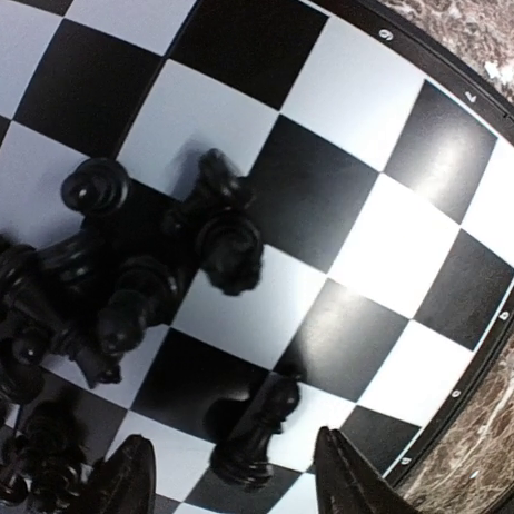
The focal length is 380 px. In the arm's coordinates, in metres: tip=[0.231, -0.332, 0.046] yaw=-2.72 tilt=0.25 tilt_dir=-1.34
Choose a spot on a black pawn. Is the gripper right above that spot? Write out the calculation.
Black pawn: pixel (96, 190)
Where the gripper would land: (232, 418)
Gap right in the picture ≈ -0.031 m
Gap up in the picture ≈ 0.068 m
Picture right, in the arm's axes = (cos(yaw), sin(yaw)) = (cos(-2.72), sin(-2.72)) = (-0.912, -0.409)
Picture up, in the arm's axes = (-sin(yaw), cos(yaw)) = (0.409, -0.912)
Move = gap right · picture right + gap up · picture up = -0.031 · (-0.912, -0.409) + 0.068 · (0.409, -0.912) = (0.056, -0.049) m
Target = tip + move = (0.231, -0.332) + (0.056, -0.049) = (0.287, -0.381) m
Length of the move = √(0.056² + (-0.049)²) = 0.074 m
Lined up (within 0.02 m)? 0.074 ≥ 0.02, so no
